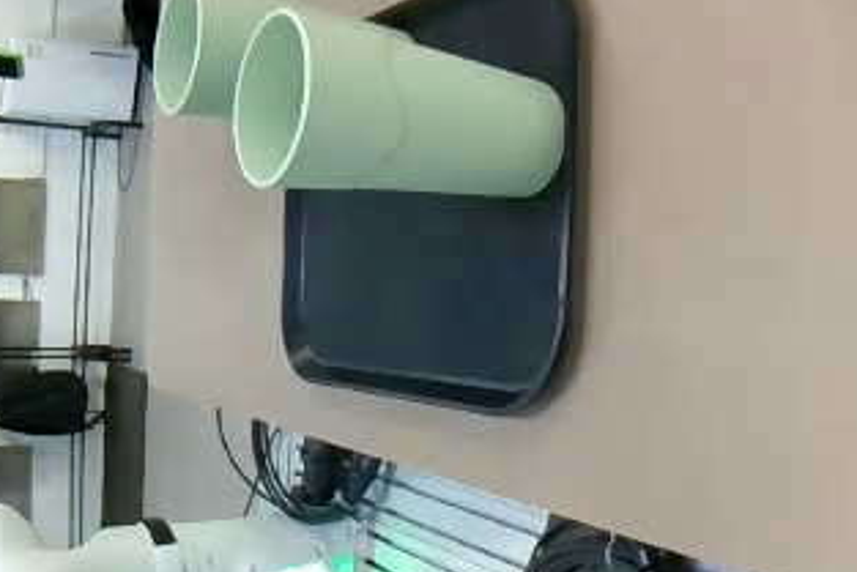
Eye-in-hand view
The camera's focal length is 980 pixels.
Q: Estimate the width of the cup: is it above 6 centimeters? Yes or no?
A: yes
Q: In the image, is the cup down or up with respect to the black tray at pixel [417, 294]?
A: up
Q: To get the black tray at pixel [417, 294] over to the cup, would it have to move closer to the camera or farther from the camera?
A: closer
